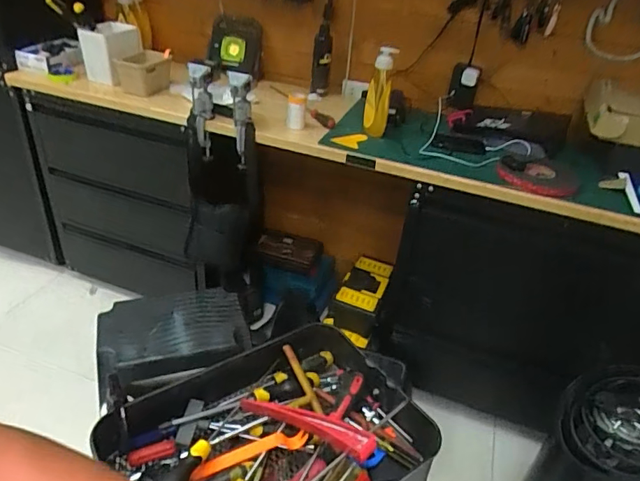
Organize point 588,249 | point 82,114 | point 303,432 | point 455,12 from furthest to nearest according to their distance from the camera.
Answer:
point 82,114 > point 455,12 > point 588,249 > point 303,432

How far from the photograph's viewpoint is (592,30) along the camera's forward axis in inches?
53.99

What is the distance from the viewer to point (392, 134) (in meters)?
1.48

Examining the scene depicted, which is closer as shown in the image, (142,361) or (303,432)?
(303,432)

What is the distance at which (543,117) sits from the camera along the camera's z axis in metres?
1.41

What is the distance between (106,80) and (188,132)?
44.1 cm

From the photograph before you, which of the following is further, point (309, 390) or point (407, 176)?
point (407, 176)

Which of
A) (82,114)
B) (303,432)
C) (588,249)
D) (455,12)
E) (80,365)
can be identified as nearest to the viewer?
(303,432)

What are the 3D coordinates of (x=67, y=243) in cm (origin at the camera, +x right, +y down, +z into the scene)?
(-101.3, 1.3, 195.9)

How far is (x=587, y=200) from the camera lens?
3.896 ft

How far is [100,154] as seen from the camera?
1.64 m

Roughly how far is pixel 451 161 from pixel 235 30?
0.97 meters

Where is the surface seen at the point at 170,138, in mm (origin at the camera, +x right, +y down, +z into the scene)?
(-461, -315, 1501)

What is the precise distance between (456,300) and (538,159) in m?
0.46

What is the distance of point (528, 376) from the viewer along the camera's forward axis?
1489 millimetres

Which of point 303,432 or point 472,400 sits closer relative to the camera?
point 303,432

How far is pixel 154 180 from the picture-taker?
5.284ft

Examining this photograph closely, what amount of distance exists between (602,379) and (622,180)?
523 mm

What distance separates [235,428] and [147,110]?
1.08 metres

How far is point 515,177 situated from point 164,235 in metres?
1.17

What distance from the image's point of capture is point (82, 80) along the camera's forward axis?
5.155ft

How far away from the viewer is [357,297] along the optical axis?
167.1 cm

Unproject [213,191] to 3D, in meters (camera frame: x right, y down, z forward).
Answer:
(-0.340, -0.157, 1.559)
